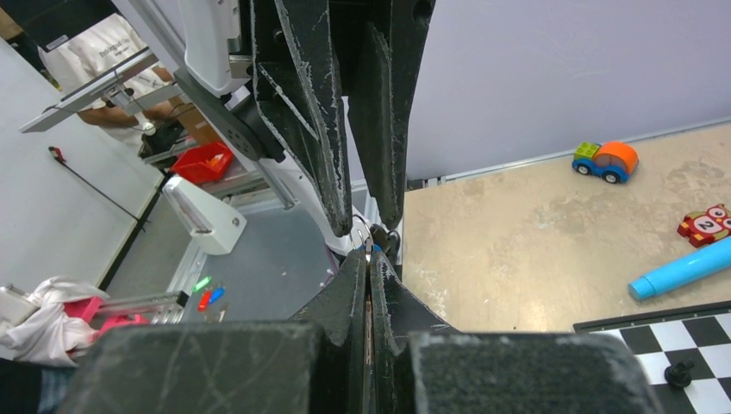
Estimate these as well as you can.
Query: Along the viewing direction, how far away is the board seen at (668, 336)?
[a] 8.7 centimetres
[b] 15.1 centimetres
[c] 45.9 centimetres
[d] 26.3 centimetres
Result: [c]
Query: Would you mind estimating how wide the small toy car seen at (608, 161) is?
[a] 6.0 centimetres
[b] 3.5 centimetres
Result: [a]
